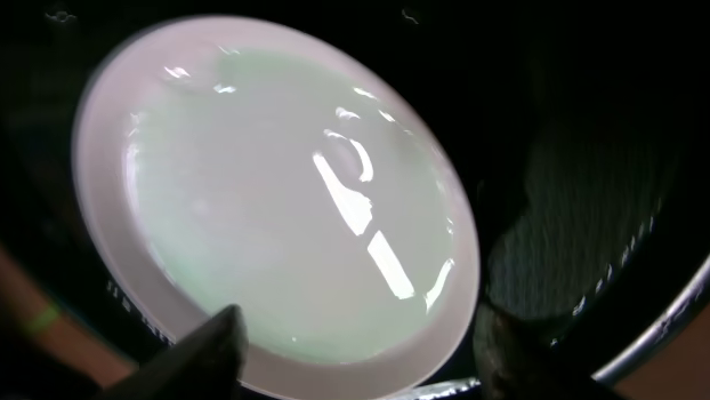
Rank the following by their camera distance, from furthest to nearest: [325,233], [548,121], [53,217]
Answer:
[53,217]
[325,233]
[548,121]

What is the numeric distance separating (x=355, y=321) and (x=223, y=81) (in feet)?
0.416

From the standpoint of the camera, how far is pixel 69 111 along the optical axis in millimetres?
187

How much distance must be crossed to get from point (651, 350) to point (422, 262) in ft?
0.328

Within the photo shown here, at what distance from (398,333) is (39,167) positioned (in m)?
0.224

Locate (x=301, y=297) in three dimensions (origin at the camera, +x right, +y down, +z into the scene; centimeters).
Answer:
(-2.7, 5.0, 19.0)

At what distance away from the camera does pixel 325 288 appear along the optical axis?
0.182 m

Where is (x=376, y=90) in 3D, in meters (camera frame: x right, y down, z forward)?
(0.008, -0.038, 0.131)

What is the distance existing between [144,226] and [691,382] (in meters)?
0.267

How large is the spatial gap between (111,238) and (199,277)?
0.169 feet

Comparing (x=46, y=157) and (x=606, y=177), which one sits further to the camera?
(x=46, y=157)

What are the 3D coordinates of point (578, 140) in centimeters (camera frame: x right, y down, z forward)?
(7.5, -2.0, 12.4)

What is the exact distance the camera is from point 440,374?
181 millimetres

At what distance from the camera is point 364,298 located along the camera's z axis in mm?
177

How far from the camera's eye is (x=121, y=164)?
7.31 inches

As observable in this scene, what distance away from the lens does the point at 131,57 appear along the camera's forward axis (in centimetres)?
15.4

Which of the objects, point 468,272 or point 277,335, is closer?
point 468,272

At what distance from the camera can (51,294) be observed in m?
0.275

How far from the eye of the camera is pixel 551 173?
131 mm

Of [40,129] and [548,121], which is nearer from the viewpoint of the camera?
[548,121]

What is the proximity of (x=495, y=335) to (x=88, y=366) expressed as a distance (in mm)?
365

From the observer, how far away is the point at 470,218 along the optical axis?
14.4 cm

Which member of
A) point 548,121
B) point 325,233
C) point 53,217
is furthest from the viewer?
point 53,217
